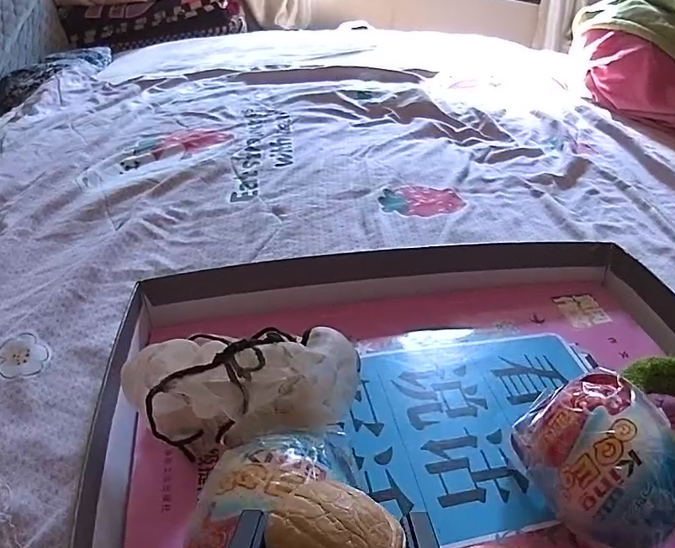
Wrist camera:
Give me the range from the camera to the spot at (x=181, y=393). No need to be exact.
6 in, roughly.
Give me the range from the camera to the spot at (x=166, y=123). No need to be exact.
24 in, roughly.
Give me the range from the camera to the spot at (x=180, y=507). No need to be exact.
7 in, roughly.
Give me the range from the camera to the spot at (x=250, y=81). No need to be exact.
31 in, roughly.
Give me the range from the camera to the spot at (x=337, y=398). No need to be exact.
7 in, roughly.
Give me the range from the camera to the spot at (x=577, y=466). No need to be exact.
6 in, roughly.
